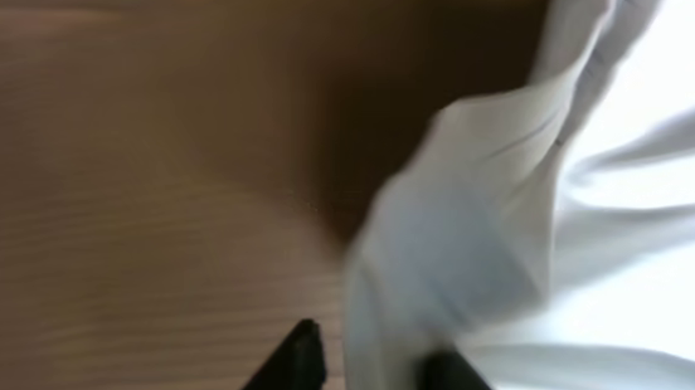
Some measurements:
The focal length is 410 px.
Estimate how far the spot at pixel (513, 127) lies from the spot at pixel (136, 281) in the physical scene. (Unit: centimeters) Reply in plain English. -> Straight-line distance, the spot at pixel (136, 281) to the spot at pixel (513, 127): 16.6 cm.
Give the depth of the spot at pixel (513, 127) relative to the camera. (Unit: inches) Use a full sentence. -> Measured from the camera, the spot at pixel (513, 127) is 5.7 in away.
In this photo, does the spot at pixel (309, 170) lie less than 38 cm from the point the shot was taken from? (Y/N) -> Y
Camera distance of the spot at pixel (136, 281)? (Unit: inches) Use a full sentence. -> Measured from the camera, the spot at pixel (136, 281) is 7.1 in away.
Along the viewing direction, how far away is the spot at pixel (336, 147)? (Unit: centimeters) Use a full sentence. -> Relative to the camera, the spot at pixel (336, 147) sits at a depth of 16.2 cm.
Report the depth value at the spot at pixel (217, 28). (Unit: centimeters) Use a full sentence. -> The spot at pixel (217, 28) sits 16.8 cm from the camera.
